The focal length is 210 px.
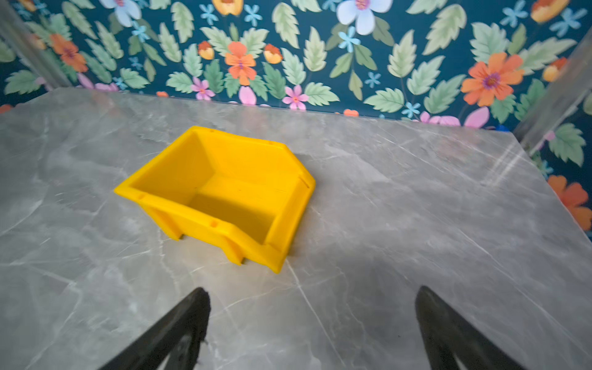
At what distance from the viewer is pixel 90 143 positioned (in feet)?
1.379

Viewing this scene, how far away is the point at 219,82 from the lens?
0.498 m

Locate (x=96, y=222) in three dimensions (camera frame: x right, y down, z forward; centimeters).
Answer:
(-28.9, 5.7, 28.7)

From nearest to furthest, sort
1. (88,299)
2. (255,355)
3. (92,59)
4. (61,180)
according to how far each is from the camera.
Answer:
(255,355), (88,299), (61,180), (92,59)

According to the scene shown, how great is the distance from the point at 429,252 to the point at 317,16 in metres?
0.392

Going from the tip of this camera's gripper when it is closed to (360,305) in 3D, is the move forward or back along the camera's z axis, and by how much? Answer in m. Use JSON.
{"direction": "forward", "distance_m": 0.113}

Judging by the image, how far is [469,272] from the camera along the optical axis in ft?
0.740

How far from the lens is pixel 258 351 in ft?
0.608

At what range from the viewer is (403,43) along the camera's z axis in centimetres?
36.6

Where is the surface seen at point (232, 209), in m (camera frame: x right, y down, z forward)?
(-0.101, 0.040, 0.289)

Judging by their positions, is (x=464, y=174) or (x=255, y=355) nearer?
(x=255, y=355)

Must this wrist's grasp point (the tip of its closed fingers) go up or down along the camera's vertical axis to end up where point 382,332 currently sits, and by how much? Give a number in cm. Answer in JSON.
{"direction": "down", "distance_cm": 8.2}

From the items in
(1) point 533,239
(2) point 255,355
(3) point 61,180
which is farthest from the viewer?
(3) point 61,180

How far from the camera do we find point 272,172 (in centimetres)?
28.6

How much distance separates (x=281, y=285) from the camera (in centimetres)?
22.2

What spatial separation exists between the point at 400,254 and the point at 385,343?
88 mm

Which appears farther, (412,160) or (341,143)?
(341,143)

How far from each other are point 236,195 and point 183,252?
3.69 inches

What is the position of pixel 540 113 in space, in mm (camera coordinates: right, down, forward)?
(417, -109, 367)

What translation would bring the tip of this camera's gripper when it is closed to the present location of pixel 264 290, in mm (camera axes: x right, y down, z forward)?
(-42, 59, 124)

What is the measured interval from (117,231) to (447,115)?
58.8cm

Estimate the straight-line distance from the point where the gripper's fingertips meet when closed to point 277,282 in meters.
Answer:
0.143

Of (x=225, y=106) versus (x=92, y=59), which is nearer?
(x=225, y=106)

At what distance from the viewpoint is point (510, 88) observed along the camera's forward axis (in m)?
0.370

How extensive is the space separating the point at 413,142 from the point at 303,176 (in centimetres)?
23.8

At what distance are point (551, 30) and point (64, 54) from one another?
3.401 ft

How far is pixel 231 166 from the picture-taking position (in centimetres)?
30.7
